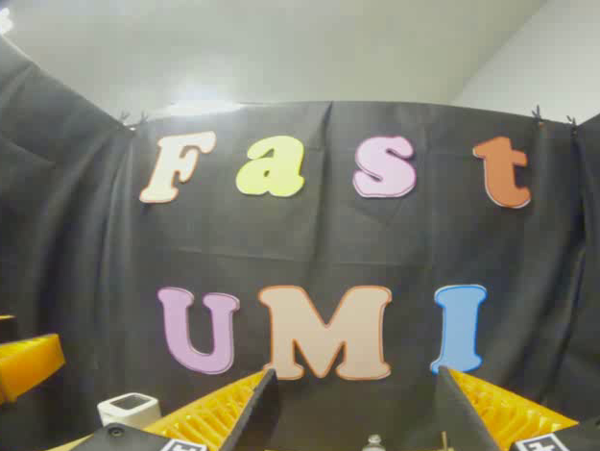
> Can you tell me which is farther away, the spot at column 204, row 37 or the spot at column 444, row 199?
spot at column 204, row 37
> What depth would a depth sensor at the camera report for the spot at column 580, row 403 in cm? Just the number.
46.8
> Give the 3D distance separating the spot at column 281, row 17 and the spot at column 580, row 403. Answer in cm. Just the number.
247.6
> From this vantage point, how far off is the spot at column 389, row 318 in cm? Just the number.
78.6
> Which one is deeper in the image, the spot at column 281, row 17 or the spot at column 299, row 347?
spot at column 281, row 17
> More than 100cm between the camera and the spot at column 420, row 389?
No.
